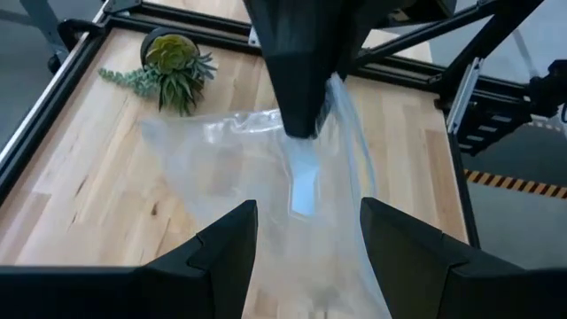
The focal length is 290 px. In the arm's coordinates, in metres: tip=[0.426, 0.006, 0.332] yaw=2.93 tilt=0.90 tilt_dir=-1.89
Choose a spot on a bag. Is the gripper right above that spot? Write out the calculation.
Bag: at (266, 177)
Where the gripper would land: (260, 299)
Error right in the picture ≈ 0.000 m
Error up in the picture ≈ 0.186 m
Picture right, in the arm's axes = (cos(yaw), sin(yaw)) = (cos(2.93), sin(2.93)) = (-0.978, 0.210)
Picture up, in the arm's axes = (-sin(yaw), cos(yaw)) = (-0.210, -0.978)
Move = error right × picture right + error up × picture up = 0.000 × (-0.978, 0.210) + 0.186 × (-0.210, -0.978) = (-0.039, -0.182) m
New position = tip + move = (0.426, 0.006) + (-0.039, -0.182) = (0.387, -0.176) m
Length of the move = √((-0.039)² + (-0.182)²) = 0.186 m
Lined up (within 0.02 m)? 0.186 ≥ 0.02, so no
